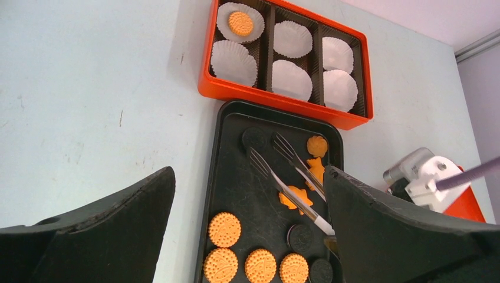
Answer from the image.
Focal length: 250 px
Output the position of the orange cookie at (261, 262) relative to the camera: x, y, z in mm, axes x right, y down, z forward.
(15, 174, 369)
